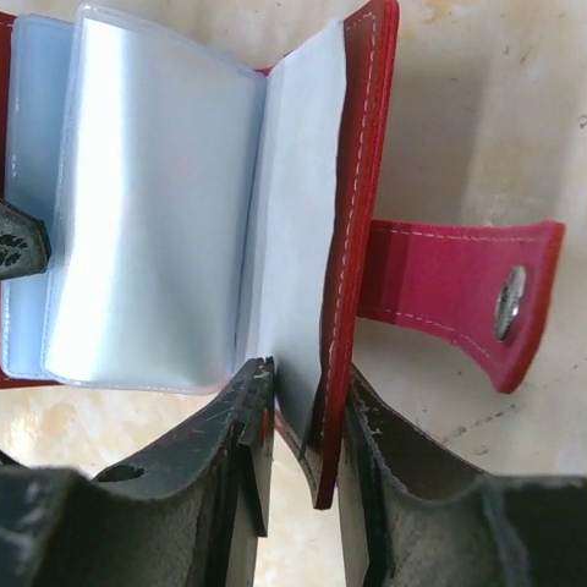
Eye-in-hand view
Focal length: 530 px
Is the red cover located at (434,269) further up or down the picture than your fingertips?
Up
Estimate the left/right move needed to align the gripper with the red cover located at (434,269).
Right by 2.8cm
